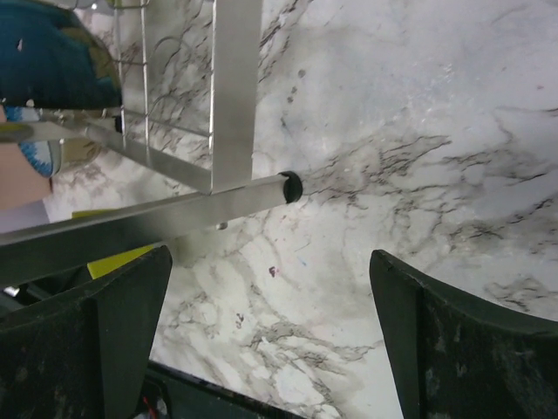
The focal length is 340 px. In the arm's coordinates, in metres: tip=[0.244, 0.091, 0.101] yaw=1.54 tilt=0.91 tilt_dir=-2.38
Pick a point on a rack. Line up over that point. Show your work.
Rack: at (37, 252)
Where the gripper would land: (370, 211)
Error right in the picture ≈ -0.056 m
Error up in the picture ≈ 0.009 m (as if seen from straight overhead; perspective puts the point's pixel below the landing spot)
Picture right, in the arm's axes = (cos(yaw), sin(yaw)) = (cos(1.54), sin(1.54)) = (0.031, 1.000)
Picture up, in the arm's axes = (-sin(yaw), cos(yaw)) = (-1.000, 0.031)
Move = error right · picture right + error up · picture up = -0.056 · (0.031, 1.000) + 0.009 · (-1.000, 0.031) = (-0.011, -0.056) m
Goal = tip + move = (0.244, 0.091) + (-0.011, -0.056) = (0.233, 0.035) m
Length of the move = √((-0.011)² + (-0.056)²) = 0.057 m
Lined up to begin with (within 0.02 m)? 0.057 ≥ 0.02, so no
